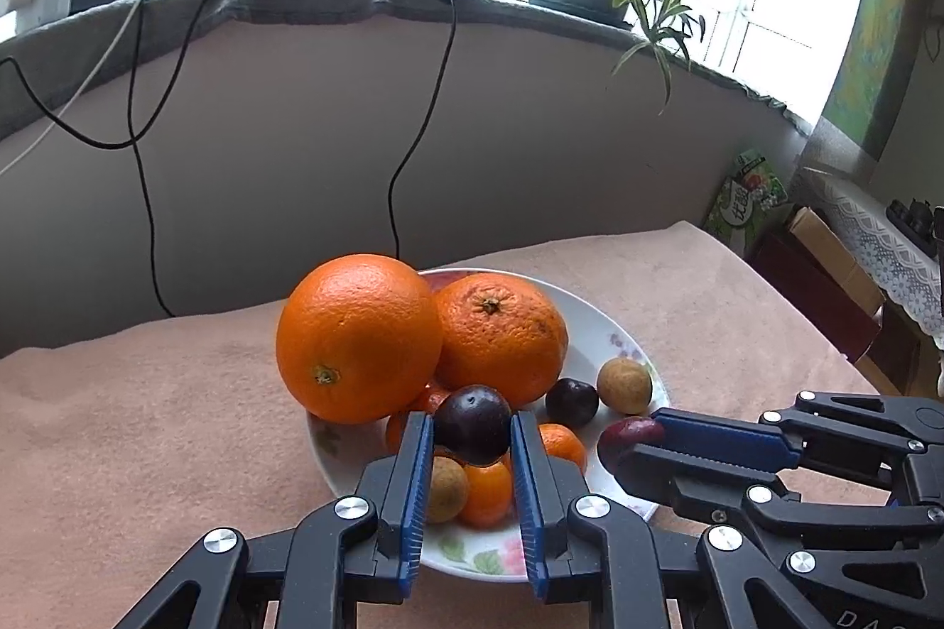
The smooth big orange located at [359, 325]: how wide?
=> Roughly 6.2 centimetres.
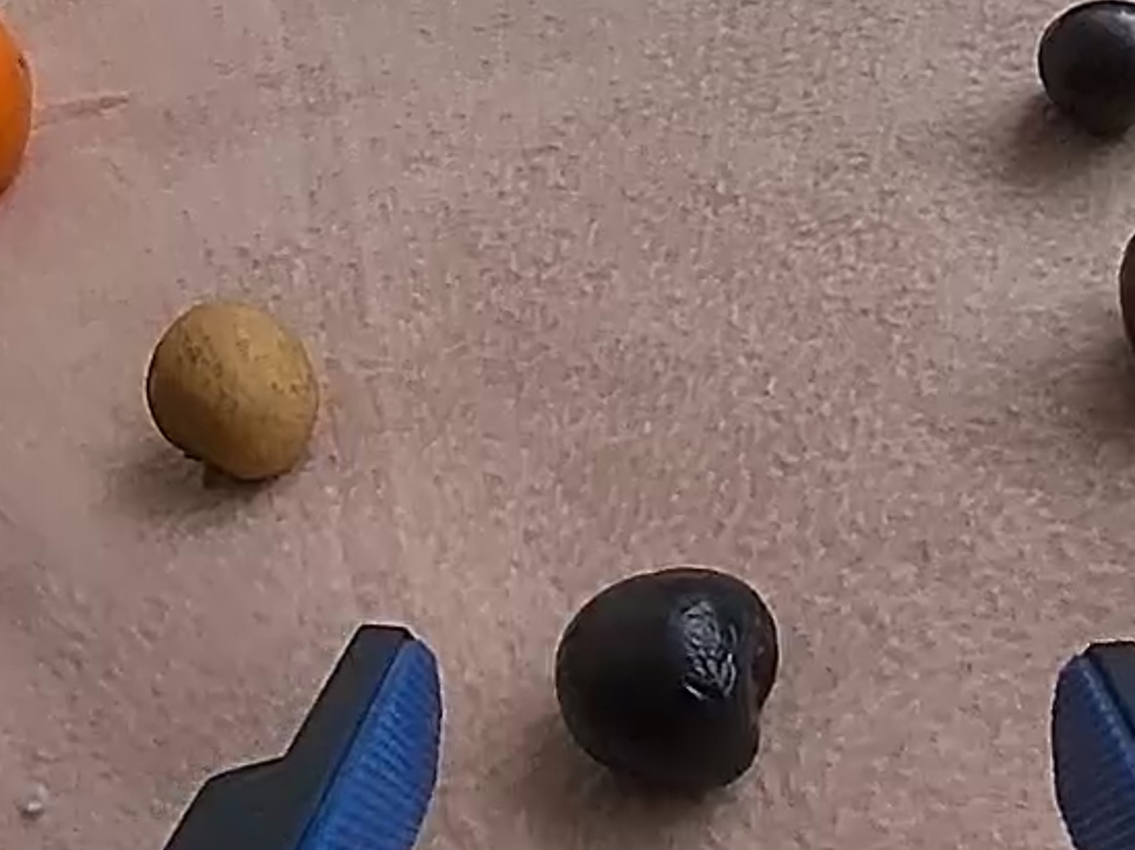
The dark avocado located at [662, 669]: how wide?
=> Roughly 2.5 centimetres.
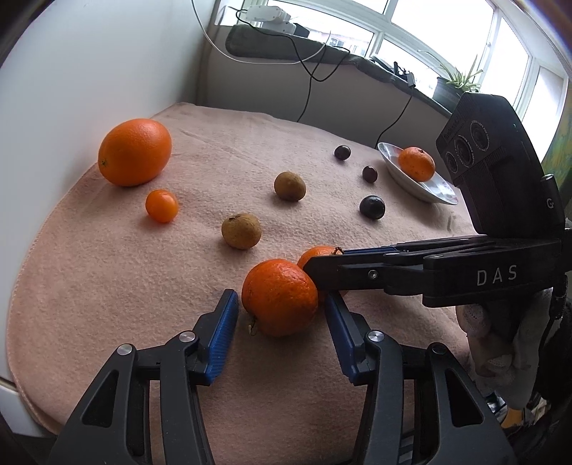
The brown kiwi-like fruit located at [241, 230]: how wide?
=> Roughly 2.6 centimetres.
